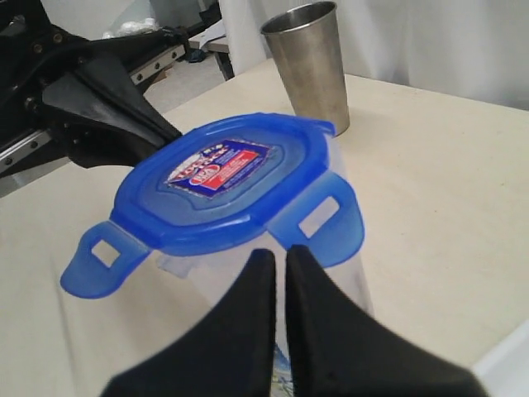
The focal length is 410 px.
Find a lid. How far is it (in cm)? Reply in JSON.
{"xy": [202, 196], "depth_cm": 14.0}
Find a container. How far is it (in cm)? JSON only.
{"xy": [249, 182], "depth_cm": 13.9}
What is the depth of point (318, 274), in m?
0.096
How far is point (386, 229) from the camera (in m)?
0.359
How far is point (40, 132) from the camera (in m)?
0.223
